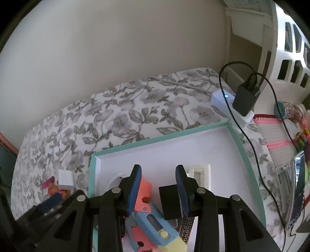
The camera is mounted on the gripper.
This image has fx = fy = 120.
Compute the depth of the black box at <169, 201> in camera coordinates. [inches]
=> 5.7
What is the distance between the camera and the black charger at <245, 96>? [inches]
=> 7.0
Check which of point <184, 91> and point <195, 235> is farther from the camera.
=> point <184, 91>
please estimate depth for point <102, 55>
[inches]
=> 13.1
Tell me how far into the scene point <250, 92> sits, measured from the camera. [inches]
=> 6.3
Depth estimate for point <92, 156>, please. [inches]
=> 8.8
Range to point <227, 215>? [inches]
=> 2.2
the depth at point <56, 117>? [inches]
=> 16.6
